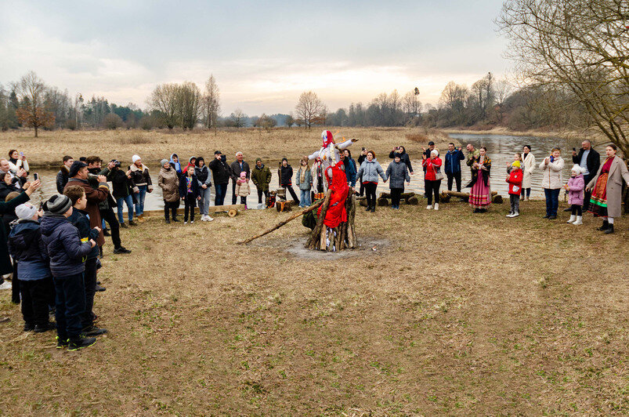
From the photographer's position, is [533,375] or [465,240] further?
[465,240]

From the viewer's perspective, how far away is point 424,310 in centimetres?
610

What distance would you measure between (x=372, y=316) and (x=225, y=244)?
4945 millimetres

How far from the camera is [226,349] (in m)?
5.13

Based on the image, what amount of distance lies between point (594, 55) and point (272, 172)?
21.4m

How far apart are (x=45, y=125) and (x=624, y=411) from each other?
172ft

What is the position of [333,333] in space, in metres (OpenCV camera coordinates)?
(0.25, 1.66, 5.51)

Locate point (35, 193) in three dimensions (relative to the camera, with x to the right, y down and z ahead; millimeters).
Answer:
(-13119, -682, 19547)

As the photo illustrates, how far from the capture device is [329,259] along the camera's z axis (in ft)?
28.2

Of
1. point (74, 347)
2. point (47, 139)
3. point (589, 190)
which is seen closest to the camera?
point (74, 347)

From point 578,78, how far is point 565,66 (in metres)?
0.48

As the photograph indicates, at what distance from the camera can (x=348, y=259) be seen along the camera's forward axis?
8594 mm

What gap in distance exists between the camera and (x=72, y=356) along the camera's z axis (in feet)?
16.1

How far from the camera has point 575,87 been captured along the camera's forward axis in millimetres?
11539

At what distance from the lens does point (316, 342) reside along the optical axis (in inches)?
208

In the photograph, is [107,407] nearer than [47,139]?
Yes

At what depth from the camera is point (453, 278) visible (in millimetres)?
7266

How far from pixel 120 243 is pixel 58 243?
4.61 m

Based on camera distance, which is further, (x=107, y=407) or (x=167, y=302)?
(x=167, y=302)

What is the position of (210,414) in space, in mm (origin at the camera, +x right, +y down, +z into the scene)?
(-1000, 1973, 3986)

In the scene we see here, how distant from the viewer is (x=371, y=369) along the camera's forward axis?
4.68 m

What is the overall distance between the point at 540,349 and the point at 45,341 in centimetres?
613

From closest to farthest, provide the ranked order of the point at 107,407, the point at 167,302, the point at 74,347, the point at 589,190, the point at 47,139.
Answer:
the point at 107,407
the point at 74,347
the point at 167,302
the point at 589,190
the point at 47,139
